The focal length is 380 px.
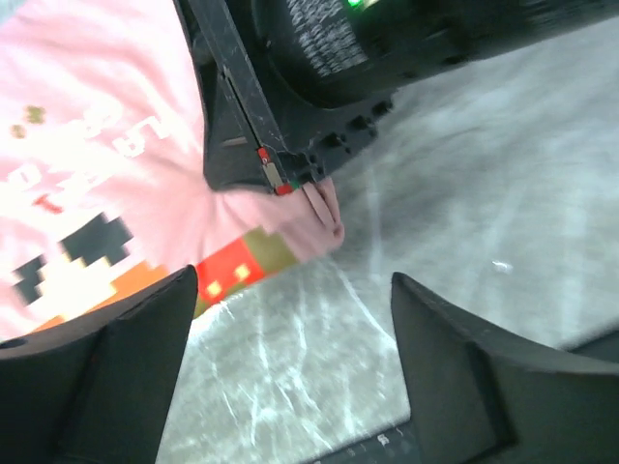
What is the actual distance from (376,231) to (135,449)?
17.9cm

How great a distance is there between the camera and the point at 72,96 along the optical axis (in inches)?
8.91

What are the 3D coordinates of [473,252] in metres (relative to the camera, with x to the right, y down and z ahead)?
(0.107, 0.012, 0.244)

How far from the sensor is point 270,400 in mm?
271

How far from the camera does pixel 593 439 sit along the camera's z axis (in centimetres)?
4.9

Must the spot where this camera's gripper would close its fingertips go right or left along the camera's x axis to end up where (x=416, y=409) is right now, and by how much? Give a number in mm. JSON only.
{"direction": "right", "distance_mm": 39}

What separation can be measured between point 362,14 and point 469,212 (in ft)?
0.57

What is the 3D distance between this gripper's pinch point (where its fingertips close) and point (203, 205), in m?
0.10

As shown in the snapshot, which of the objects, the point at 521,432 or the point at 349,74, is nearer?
the point at 521,432

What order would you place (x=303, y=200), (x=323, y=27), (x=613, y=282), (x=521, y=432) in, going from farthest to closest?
1. (x=613, y=282)
2. (x=303, y=200)
3. (x=323, y=27)
4. (x=521, y=432)

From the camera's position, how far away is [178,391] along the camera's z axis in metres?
0.27

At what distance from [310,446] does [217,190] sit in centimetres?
19.9

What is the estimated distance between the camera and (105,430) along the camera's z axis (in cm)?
8.5

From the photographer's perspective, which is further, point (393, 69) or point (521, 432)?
point (393, 69)

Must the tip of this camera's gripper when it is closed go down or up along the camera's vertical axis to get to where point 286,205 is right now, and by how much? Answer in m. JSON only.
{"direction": "up", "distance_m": 0.034}

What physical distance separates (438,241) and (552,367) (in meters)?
0.19

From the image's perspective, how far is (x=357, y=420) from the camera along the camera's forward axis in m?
0.27

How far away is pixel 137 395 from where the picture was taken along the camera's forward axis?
10.0 cm

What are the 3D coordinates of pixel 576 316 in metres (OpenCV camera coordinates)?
(0.181, 0.055, 0.252)

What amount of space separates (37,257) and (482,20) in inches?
9.76

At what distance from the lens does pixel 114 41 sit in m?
0.22

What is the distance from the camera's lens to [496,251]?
24.3cm

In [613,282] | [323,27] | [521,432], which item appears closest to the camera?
[521,432]

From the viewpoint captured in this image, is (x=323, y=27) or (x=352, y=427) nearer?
(x=323, y=27)

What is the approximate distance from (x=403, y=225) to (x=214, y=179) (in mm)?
120

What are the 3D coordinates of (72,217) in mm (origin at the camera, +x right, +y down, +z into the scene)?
(-138, -10, 220)

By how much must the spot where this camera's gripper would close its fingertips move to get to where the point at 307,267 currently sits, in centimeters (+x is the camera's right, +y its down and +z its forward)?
(0.5, 0.4, 9.9)
